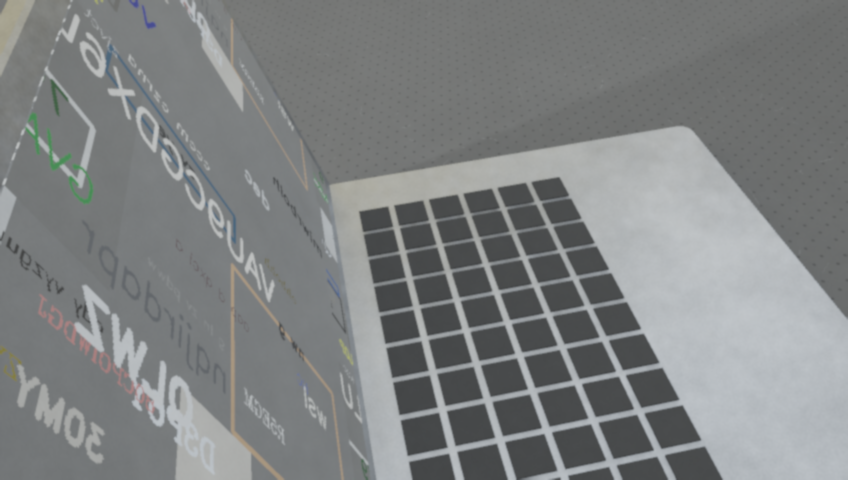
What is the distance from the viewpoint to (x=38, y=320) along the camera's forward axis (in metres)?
0.120

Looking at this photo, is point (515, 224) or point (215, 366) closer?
point (215, 366)

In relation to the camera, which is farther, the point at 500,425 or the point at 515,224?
the point at 515,224

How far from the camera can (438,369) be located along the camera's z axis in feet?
1.038

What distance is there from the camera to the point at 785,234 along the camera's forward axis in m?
0.380

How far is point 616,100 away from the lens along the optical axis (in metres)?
0.480

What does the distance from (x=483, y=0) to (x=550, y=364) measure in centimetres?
37.6

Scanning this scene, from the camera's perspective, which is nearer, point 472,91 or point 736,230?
point 736,230

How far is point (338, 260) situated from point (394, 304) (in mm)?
39

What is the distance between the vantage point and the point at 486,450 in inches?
11.24

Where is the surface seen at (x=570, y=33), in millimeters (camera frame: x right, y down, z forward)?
(108, -153, 549)

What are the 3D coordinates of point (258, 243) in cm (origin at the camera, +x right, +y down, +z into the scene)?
(-5.5, 0.1, 24.8)

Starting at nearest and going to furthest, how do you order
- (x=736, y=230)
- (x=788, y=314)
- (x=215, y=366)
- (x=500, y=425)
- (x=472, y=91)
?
1. (x=215, y=366)
2. (x=500, y=425)
3. (x=788, y=314)
4. (x=736, y=230)
5. (x=472, y=91)

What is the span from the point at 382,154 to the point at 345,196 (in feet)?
0.188

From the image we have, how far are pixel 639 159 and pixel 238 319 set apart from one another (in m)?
0.279

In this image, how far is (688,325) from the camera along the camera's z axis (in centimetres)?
32.5

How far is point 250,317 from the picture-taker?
21.4 centimetres

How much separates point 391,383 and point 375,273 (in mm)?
65

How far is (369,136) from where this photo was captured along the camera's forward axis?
1.535ft

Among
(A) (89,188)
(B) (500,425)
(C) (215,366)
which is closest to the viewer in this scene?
(A) (89,188)

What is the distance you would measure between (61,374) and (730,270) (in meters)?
0.305

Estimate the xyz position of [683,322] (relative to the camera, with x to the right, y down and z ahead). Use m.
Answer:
(0.114, 0.036, 0.327)

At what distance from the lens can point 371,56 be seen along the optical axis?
54.2cm
